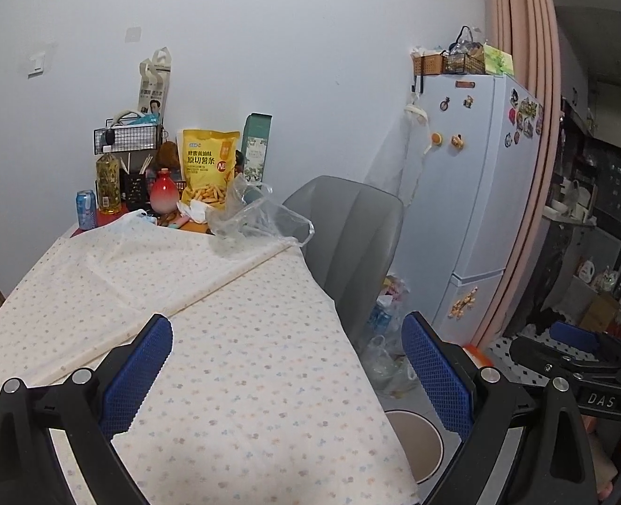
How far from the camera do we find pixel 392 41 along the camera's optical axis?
1.094 metres

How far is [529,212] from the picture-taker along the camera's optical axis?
1122 mm

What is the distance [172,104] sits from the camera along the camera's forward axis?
0.937 m

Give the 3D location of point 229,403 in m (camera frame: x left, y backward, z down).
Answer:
(0.101, -0.330, 0.199)

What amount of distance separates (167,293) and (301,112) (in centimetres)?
95.8

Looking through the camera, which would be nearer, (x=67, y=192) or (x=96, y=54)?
(x=96, y=54)

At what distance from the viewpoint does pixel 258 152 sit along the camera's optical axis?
108.3 cm

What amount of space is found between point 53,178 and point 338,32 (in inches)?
56.60

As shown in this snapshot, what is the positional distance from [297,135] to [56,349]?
1.150 metres

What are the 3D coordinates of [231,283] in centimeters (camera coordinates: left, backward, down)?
(16.5, -58.9, 6.5)

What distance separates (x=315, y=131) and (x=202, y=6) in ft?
2.479

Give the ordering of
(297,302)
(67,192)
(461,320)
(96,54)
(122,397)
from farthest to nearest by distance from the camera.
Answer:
(461,320), (67,192), (96,54), (297,302), (122,397)

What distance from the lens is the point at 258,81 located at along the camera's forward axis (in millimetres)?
1017

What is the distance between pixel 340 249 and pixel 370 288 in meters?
0.216

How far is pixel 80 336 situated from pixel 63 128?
1.026m

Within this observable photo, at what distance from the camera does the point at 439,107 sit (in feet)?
3.591

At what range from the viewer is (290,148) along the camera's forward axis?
46.81 inches

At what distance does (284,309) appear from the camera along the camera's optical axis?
53.7cm

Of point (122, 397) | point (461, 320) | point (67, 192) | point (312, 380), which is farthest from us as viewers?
point (461, 320)

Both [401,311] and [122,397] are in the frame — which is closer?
[122,397]

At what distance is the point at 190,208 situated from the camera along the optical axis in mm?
891

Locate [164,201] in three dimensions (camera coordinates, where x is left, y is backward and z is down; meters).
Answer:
(0.475, -0.843, -0.162)

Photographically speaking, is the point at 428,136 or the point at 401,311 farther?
the point at 401,311
